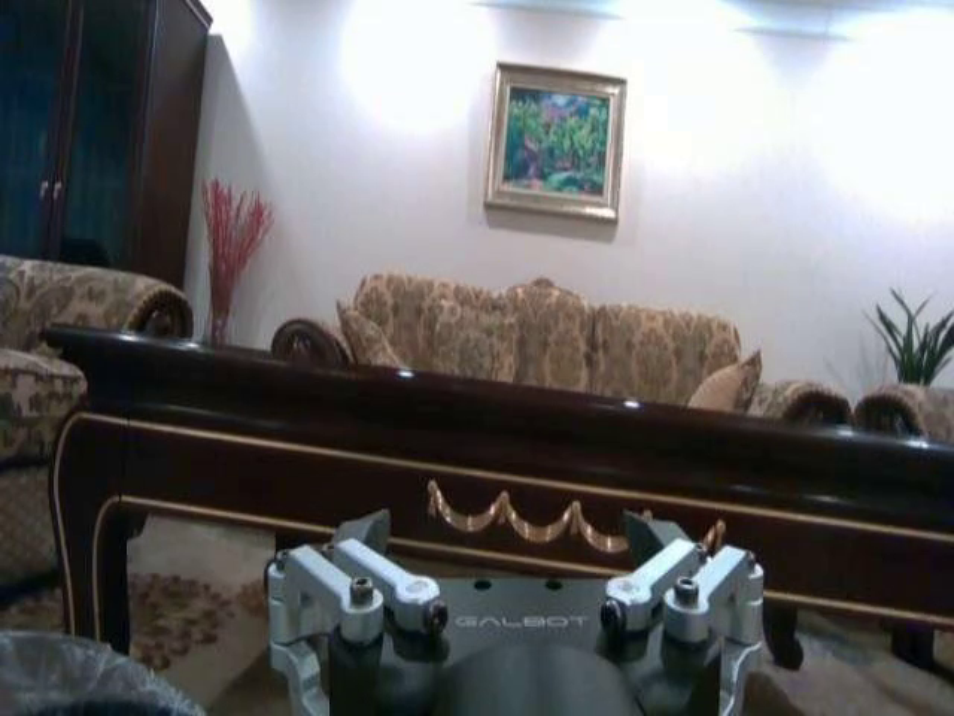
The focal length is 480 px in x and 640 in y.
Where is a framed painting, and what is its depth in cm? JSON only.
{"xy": [555, 163], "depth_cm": 282.4}
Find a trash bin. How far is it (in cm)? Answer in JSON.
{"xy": [57, 674], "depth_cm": 38.9}
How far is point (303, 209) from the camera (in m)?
2.884
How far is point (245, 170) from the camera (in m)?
2.912
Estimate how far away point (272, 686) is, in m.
0.968
